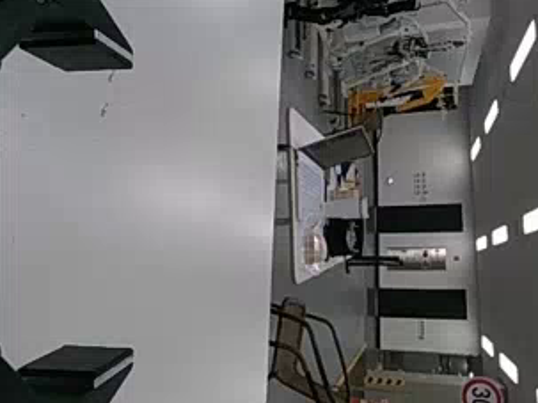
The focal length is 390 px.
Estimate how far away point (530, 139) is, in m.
5.47
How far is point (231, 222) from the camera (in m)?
0.57
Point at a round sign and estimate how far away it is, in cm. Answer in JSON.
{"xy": [483, 398], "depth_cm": 436.8}
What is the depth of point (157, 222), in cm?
39.9
